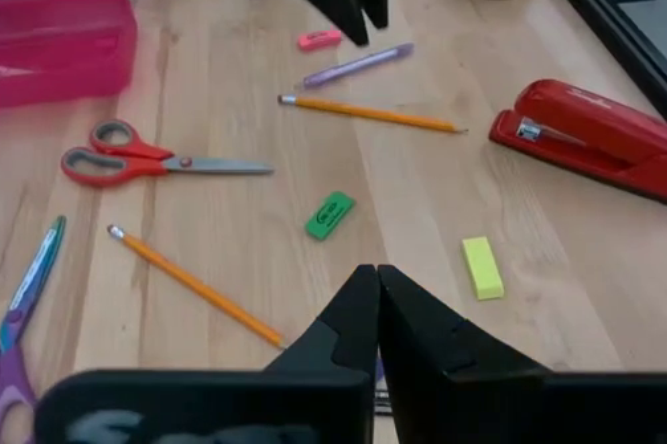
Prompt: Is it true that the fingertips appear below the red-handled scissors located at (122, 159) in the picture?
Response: yes

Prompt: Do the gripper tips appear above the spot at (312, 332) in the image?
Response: yes

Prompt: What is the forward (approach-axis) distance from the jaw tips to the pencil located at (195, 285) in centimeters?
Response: 18.6 centimeters

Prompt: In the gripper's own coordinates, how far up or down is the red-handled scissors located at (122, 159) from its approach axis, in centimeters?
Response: down: 3.9 centimeters

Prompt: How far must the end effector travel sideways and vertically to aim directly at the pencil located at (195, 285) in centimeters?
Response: left: 11.3 centimeters / down: 11.3 centimeters

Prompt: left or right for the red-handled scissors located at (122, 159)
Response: left

